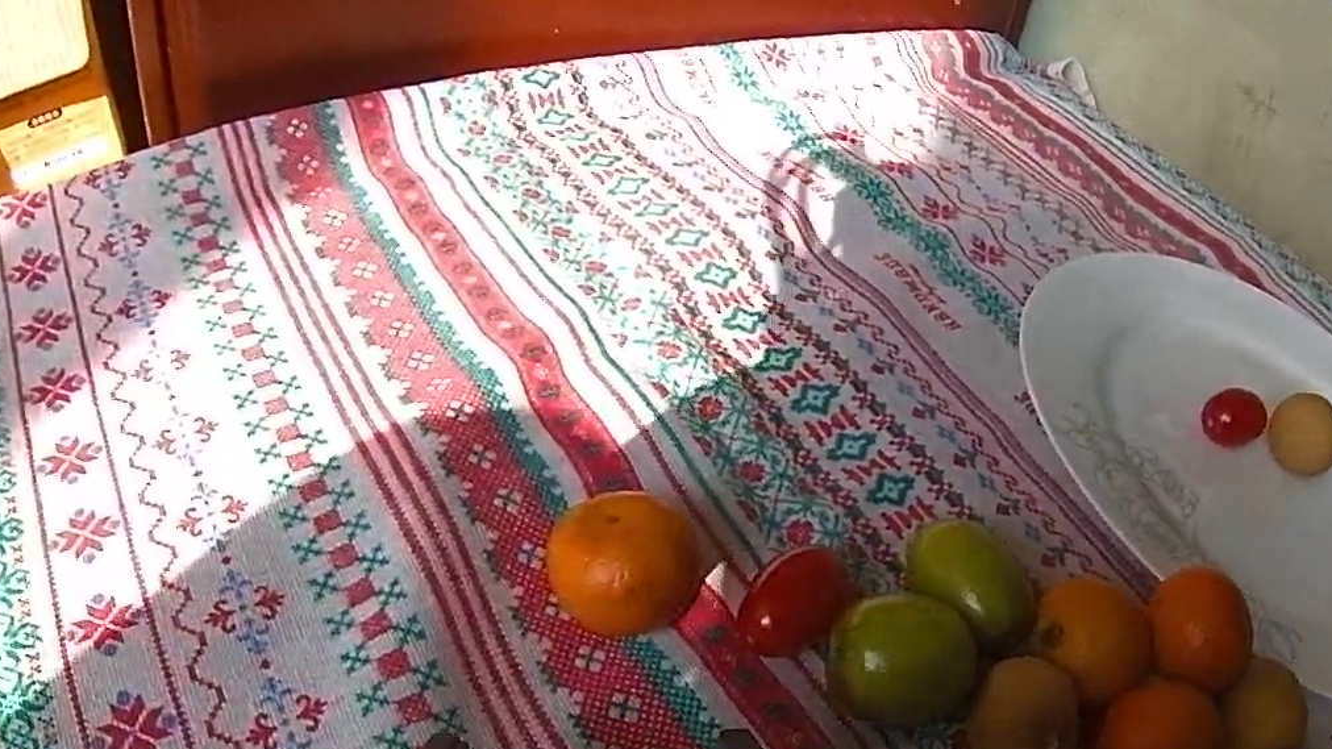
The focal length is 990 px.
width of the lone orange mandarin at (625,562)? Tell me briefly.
3.2 cm
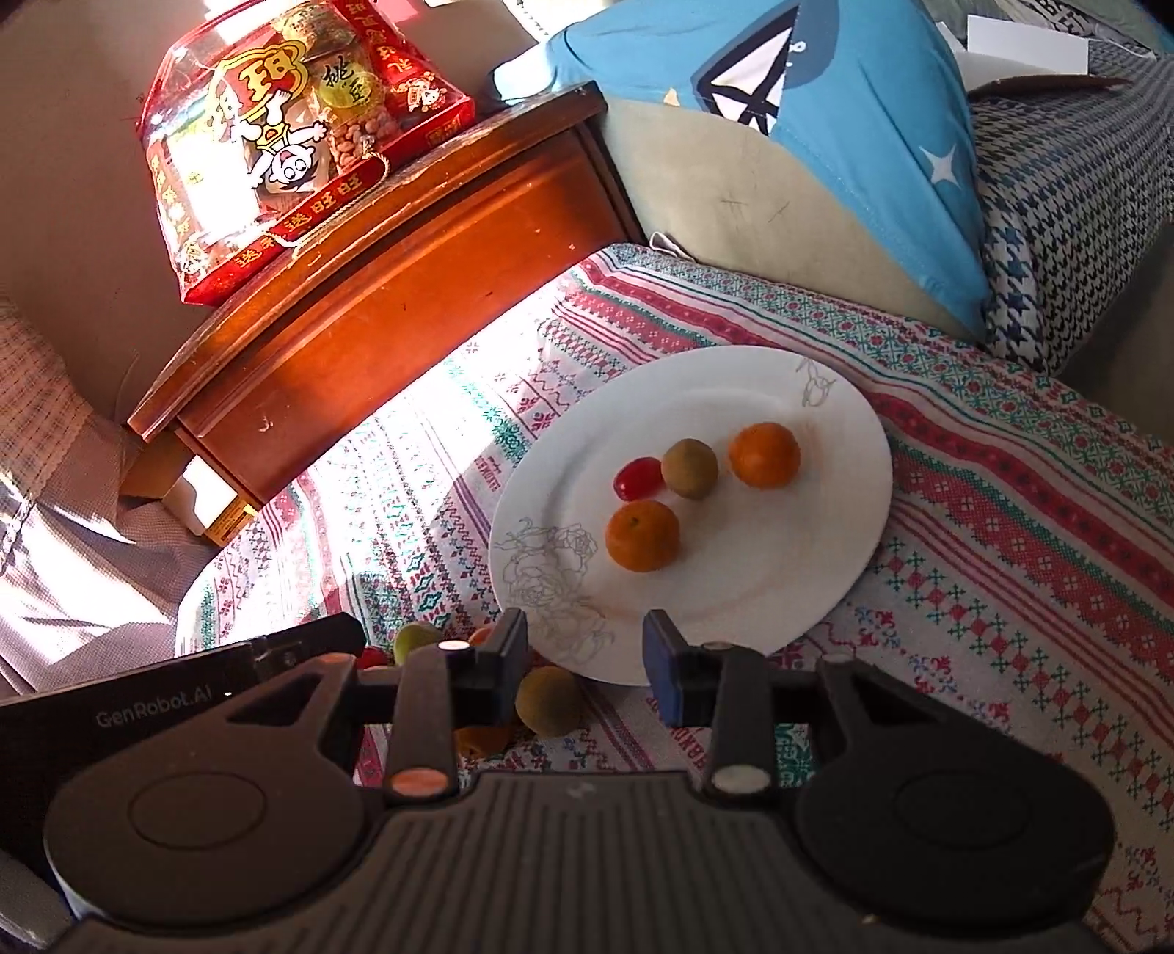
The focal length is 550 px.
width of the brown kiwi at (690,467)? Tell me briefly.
2.8 cm
